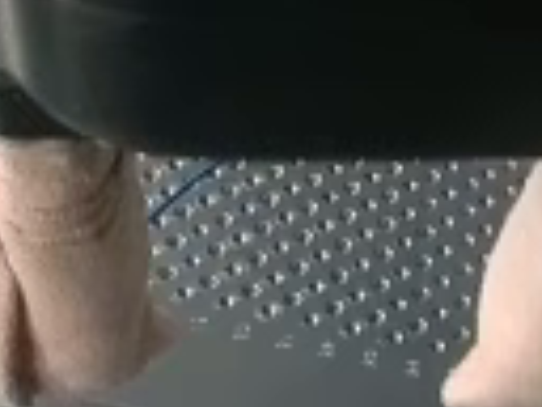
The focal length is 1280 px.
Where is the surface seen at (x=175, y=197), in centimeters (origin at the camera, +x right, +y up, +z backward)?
(-4.6, 0.3, -62.0)

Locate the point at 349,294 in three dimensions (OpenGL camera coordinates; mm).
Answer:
(37, -43, -605)

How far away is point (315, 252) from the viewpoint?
2.034ft

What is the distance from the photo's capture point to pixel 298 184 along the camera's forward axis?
2.130 ft

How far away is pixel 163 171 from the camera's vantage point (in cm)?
64.0

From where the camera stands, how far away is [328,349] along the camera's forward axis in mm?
581

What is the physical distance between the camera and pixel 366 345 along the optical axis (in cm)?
58.6

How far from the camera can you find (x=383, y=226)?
2.096ft

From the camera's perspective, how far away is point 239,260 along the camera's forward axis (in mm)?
610

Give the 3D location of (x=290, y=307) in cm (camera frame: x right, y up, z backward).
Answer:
(0.9, -4.8, -59.4)

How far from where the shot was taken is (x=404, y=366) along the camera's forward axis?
1.908ft

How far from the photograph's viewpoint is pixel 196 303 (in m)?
0.588
